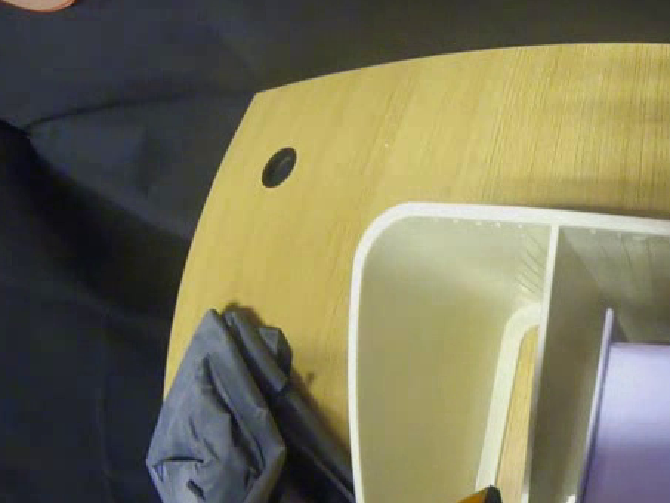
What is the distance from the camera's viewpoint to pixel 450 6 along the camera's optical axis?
1.138 ft

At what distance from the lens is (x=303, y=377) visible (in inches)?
16.88

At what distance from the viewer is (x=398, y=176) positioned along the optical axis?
1.381 ft

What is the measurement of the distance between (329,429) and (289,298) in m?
0.144

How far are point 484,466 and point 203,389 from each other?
0.263 meters

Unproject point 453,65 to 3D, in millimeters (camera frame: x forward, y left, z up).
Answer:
(427, -95, 206)

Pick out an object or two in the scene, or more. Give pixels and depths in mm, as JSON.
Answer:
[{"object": "upright book", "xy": [633, 500], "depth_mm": 91}]

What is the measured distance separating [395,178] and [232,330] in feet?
0.749

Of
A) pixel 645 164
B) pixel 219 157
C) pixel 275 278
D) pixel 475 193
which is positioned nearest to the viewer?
pixel 645 164

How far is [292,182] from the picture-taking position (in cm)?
51.7

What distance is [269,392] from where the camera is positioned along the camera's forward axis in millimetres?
419

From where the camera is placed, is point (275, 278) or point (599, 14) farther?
point (275, 278)

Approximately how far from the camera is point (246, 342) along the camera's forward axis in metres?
0.454

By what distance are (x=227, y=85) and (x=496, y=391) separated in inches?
21.38

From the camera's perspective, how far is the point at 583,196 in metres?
0.302

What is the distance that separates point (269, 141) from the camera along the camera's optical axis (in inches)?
22.72

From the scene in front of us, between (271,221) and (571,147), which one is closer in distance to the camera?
(571,147)

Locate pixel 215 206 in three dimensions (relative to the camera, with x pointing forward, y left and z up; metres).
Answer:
(0.612, 0.163, 0.067)
